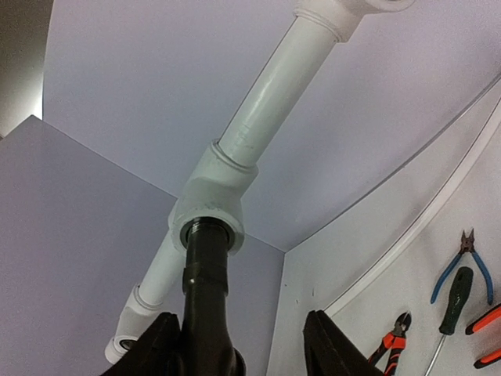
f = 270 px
I'm aiming for the white pipe at pixel column 308, row 42: left or right from here?
Answer: right
What's the remaining forward stroke to the white pipe at pixel column 308, row 42?
Answer: 6.9 centimetres
In the gripper's camera frame: up or down to point at the white pipe at pixel column 308, row 42?
Answer: up
